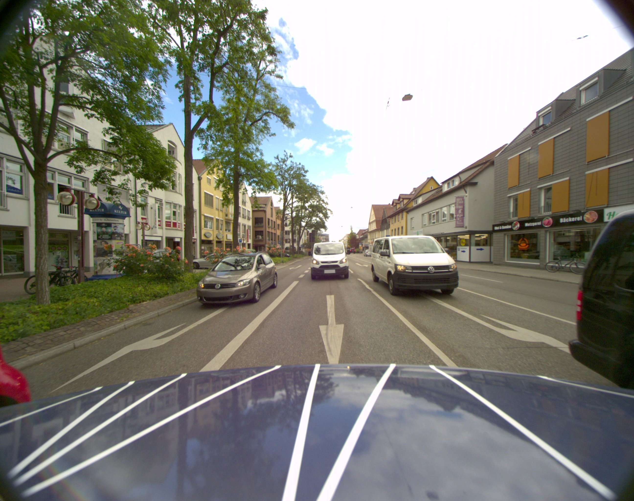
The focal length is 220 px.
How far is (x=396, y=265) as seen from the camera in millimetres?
6610

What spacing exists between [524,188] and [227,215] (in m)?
37.6

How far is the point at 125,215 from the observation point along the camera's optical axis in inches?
467

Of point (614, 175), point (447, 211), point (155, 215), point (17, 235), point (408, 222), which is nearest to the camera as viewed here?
point (614, 175)

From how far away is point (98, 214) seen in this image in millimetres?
10881

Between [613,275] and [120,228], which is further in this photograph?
[120,228]

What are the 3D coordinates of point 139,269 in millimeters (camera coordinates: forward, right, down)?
(7364, -5903, 544)

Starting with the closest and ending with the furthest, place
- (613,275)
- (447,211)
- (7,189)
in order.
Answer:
(613,275) → (7,189) → (447,211)

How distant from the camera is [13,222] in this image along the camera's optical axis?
1235 centimetres

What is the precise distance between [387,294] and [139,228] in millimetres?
20020

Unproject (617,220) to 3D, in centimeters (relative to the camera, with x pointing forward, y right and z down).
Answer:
(1051, 1413, -154)

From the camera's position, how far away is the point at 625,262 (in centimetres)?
179

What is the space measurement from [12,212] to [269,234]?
45840 mm

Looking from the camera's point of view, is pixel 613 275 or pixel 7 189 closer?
pixel 613 275

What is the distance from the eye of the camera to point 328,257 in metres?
11.9

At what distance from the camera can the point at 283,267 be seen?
21800 mm

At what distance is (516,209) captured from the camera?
17983mm

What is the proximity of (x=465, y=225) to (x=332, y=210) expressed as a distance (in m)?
28.1

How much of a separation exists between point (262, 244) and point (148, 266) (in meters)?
52.0

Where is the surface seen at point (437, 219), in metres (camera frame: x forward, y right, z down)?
(31.19, 16.76, -4.74)

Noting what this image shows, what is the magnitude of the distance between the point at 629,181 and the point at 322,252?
14655 mm

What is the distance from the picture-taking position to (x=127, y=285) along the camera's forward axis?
740 centimetres

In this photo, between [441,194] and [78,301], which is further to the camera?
[441,194]
